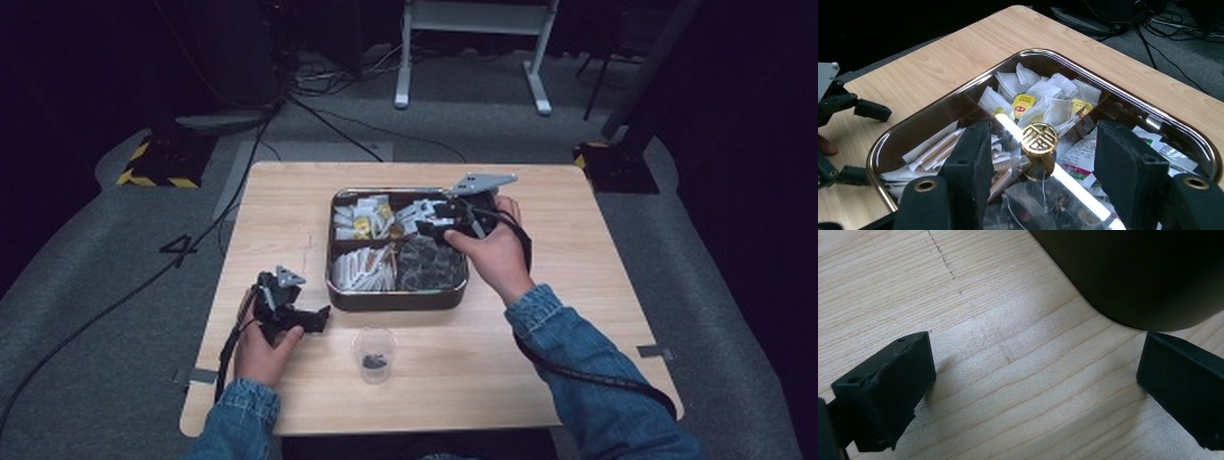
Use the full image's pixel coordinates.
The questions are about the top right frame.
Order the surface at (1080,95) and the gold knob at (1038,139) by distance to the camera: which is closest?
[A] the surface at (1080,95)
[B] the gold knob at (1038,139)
[B]
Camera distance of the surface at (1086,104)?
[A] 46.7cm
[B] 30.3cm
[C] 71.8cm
[B]
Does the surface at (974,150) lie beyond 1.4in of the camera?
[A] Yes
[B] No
[A]
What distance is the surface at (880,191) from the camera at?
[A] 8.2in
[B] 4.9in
[A]
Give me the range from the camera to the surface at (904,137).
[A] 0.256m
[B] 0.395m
[A]
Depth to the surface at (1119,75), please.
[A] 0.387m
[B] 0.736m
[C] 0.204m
[A]
